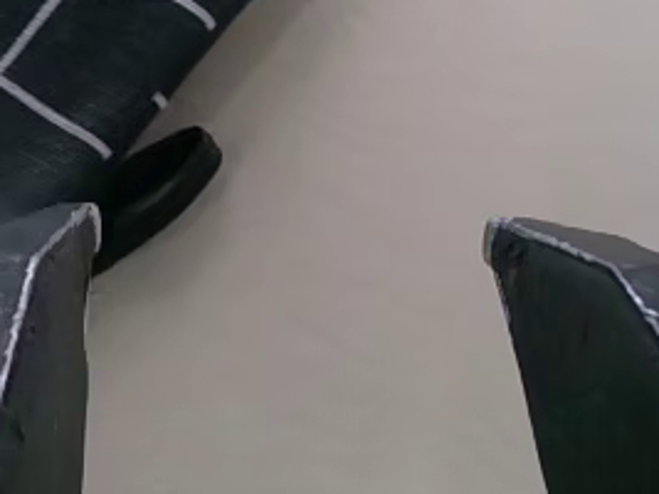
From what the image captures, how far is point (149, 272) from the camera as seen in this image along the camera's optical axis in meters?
0.201

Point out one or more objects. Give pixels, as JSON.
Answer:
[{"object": "cord", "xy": [146, 188]}]

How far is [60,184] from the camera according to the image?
19.5 cm

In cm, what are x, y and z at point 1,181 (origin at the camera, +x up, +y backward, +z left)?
(1.3, -19.6, 6.8)

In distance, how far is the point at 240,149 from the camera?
0.212 metres

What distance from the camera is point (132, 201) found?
0.203m

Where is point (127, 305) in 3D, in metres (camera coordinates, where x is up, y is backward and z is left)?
(-0.012, -0.198, 0.041)

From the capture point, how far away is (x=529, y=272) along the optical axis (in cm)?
9.5

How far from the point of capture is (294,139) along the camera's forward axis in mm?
211

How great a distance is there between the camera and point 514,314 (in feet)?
0.325

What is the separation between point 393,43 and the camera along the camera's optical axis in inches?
8.63
